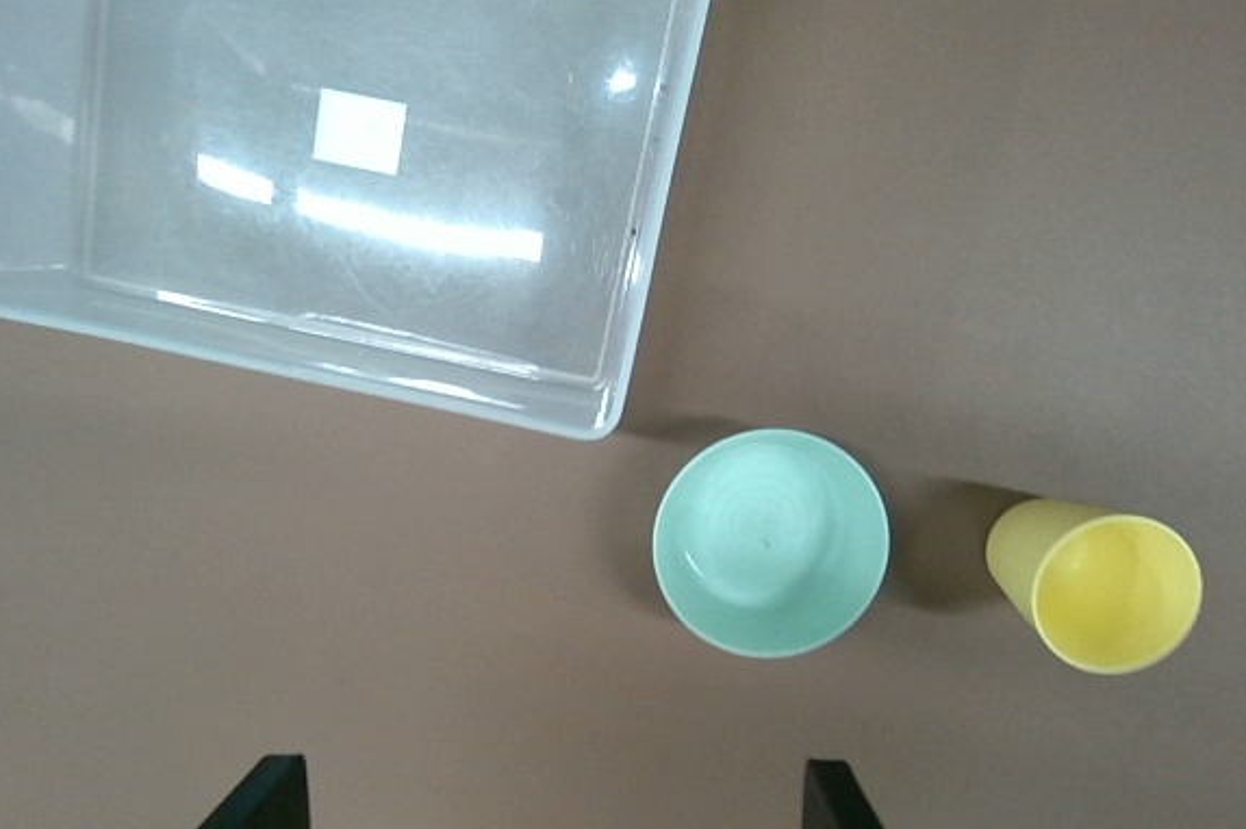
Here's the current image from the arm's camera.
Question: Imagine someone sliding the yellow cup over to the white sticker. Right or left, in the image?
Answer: left

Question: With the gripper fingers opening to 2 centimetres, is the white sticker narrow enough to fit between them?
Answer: No.

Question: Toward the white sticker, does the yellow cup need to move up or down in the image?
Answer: up

